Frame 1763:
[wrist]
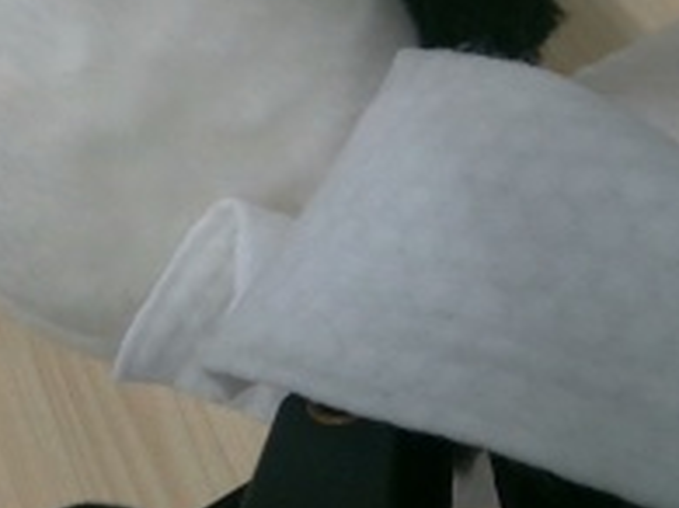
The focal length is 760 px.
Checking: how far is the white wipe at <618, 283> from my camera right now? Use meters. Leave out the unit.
0.069

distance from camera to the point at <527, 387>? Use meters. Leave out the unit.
0.070

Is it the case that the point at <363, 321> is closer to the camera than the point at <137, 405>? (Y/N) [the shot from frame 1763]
Y

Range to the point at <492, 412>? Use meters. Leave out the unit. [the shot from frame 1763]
0.071

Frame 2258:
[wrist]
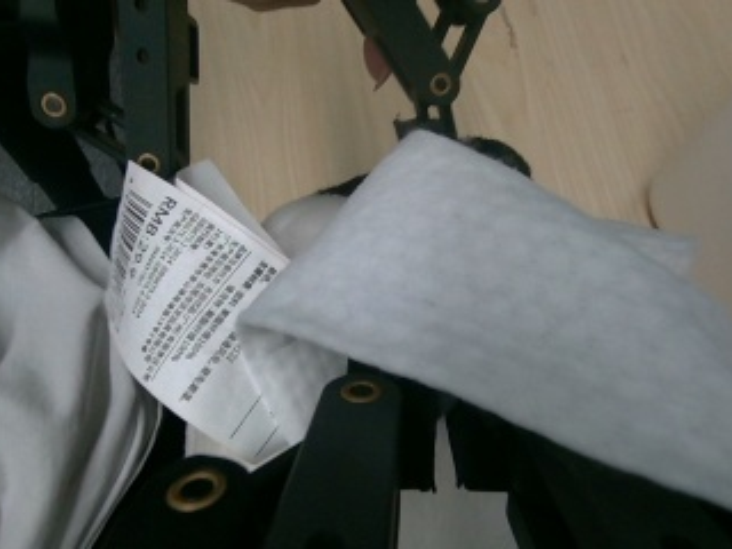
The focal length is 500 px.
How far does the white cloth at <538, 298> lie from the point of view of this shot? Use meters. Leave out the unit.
0.073

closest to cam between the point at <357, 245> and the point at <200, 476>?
point at <200, 476>

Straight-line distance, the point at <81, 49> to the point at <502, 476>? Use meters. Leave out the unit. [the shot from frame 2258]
0.119

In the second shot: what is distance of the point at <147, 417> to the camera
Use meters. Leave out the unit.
0.380

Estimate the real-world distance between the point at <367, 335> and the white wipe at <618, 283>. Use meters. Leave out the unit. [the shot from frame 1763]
0.026

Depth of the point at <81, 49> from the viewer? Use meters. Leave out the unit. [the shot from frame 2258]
0.109

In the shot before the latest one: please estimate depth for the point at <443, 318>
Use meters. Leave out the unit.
0.075

